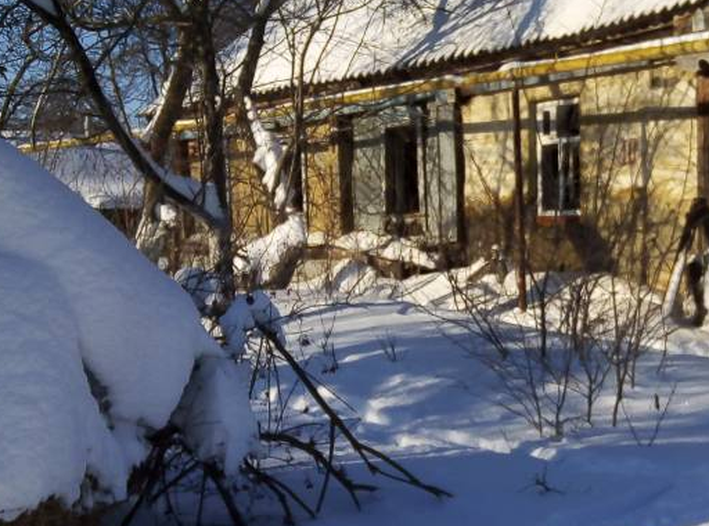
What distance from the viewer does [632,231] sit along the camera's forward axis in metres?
7.03

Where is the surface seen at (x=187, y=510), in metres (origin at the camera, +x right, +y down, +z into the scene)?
(-0.72, 1.09, 5.01)

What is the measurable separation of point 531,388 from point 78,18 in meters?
3.97

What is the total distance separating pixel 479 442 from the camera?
18.8 feet

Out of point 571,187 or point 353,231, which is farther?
point 353,231

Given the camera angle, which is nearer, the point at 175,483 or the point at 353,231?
the point at 175,483

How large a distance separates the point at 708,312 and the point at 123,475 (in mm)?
7220

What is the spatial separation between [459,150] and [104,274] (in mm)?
9327

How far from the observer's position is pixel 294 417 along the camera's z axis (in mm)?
6348

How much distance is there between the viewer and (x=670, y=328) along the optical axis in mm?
8831

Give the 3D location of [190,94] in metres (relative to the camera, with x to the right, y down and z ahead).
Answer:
(-1.60, -1.67, 11.29)

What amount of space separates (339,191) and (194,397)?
36.2 feet

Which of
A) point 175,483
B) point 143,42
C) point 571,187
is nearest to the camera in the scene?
point 175,483

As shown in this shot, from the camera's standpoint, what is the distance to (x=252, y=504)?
4.86 meters

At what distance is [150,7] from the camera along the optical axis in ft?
33.4

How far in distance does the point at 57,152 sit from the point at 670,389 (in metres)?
9.53

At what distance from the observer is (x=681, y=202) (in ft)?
33.9

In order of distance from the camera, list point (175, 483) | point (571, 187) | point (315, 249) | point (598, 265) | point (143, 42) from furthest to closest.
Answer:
1. point (315, 249)
2. point (571, 187)
3. point (143, 42)
4. point (598, 265)
5. point (175, 483)

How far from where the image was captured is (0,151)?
3820mm

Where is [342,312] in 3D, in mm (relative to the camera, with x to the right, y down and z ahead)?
(-88, 437, 9924)

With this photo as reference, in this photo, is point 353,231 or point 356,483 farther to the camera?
point 353,231

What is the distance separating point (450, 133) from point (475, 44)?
105cm

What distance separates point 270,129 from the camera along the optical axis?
14797mm
